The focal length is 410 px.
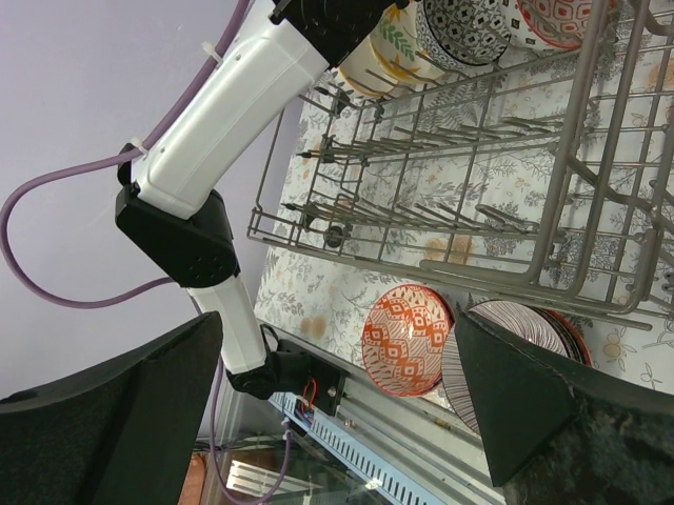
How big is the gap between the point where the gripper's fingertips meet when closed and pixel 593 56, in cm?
14.4

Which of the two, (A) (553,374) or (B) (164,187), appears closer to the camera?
(A) (553,374)

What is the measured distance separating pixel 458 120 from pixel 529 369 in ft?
1.680

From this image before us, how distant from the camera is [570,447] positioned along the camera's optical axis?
0.065 metres

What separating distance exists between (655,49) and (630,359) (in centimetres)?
27.5

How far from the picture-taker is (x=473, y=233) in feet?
1.568

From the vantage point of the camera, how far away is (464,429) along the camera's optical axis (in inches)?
17.31

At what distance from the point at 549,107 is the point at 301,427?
0.575m

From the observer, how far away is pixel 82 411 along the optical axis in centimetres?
6.1

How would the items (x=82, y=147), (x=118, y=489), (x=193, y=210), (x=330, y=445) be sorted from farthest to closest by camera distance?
(x=82, y=147), (x=330, y=445), (x=193, y=210), (x=118, y=489)

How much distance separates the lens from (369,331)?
484 millimetres

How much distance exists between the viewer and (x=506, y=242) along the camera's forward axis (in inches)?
17.74

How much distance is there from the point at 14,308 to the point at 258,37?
2.317ft

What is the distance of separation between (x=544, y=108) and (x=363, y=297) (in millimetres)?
339

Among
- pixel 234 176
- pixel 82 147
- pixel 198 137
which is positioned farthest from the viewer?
pixel 234 176

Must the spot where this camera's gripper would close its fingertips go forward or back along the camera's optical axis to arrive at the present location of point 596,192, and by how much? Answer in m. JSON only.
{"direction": "forward", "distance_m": 0.033}

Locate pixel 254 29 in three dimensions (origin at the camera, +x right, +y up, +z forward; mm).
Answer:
(-63, 165, 297)

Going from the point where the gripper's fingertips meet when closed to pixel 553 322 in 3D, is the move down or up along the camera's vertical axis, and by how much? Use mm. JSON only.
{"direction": "down", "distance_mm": 32}

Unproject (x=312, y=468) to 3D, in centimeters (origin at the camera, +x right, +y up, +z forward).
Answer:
(-4.4, -32.5, 62.9)

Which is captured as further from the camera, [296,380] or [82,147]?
[82,147]

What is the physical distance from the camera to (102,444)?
66mm

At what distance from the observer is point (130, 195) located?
13.47 inches

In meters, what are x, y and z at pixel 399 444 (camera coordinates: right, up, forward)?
(0.072, -0.231, 0.505)

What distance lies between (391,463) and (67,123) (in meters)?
0.769

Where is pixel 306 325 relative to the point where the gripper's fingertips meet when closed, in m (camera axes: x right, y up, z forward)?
(-0.059, -0.101, 0.574)

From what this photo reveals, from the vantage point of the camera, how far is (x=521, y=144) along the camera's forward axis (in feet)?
1.506

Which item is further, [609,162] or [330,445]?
[330,445]
